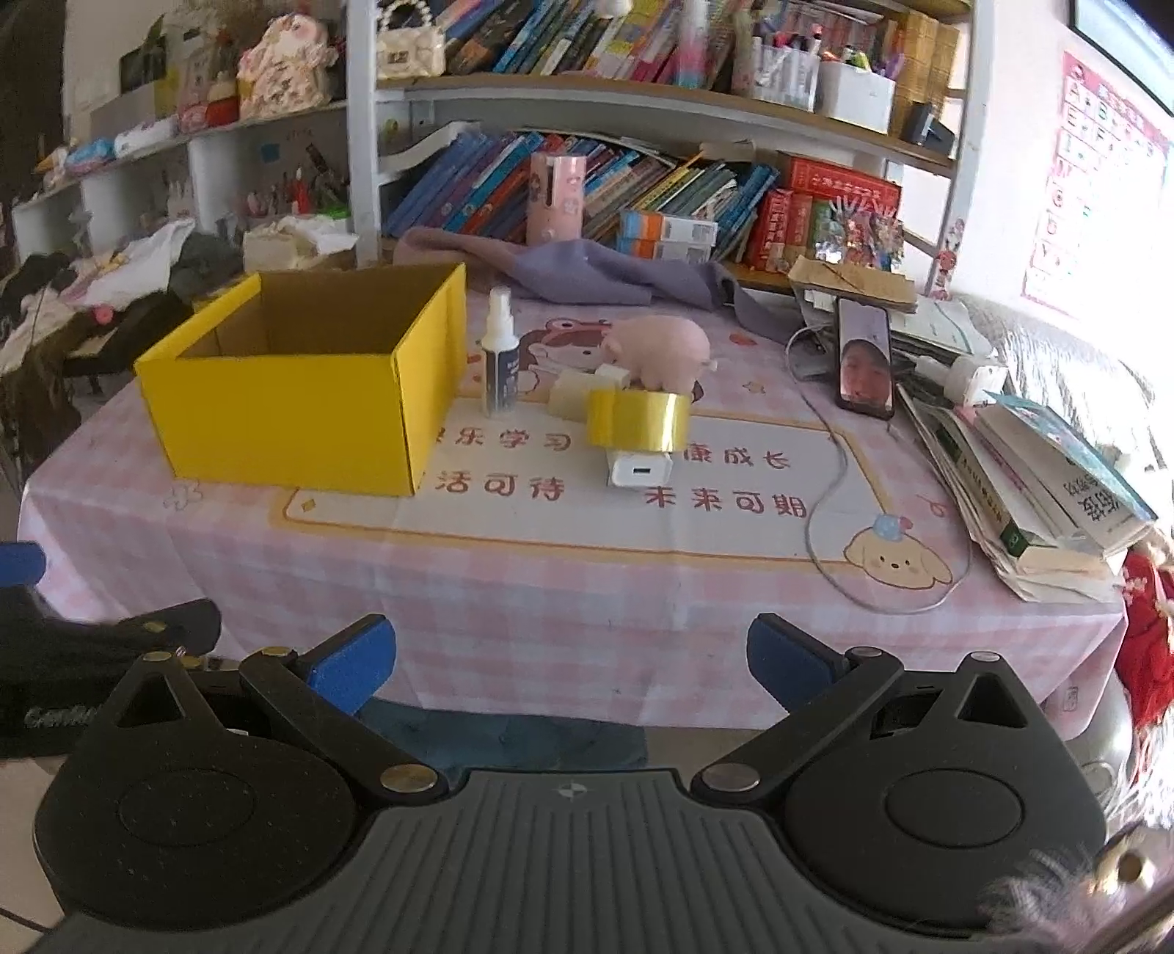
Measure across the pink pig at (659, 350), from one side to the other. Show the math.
Physical size ~ 8.0 cm
Opposite edges: (636, 379), (686, 318)
Apparent size = sqrt((686 - 636)**2 + (379 - 318)**2) = 79 px
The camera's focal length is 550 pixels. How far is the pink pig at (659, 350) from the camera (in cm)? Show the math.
Distance = focal length * physical size / apparent size = 550 * 8.0 / 79 = 55.7 cm
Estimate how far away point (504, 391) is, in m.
0.471
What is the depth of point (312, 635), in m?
0.411
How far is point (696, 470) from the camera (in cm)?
45.1
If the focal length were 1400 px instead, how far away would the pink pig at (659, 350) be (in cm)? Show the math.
Distance = focal length * physical size / apparent size = 1400 * 8.0 / 79 = 141.8 cm
